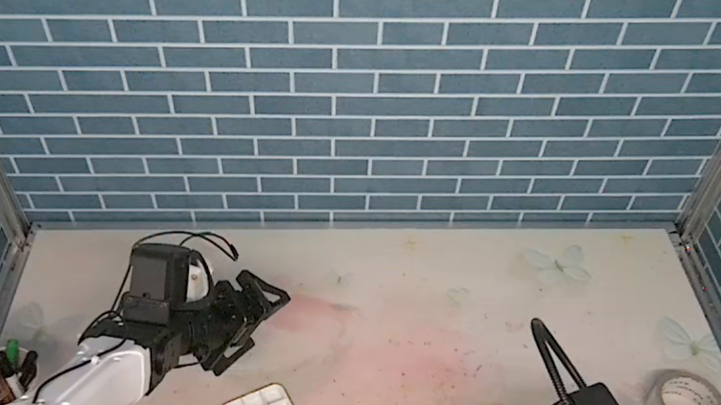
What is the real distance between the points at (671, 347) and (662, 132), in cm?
34.3
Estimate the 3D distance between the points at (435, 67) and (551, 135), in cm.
23.4
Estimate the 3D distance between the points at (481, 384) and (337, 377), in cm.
21.4
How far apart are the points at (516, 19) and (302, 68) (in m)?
0.31
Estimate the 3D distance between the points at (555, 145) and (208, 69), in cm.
55.9
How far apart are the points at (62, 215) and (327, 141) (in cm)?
49.8
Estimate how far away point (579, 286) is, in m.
1.17
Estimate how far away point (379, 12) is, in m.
0.97
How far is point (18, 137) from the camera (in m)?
1.12
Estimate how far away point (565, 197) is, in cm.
123.3
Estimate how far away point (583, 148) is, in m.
1.15
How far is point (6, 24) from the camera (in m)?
0.98
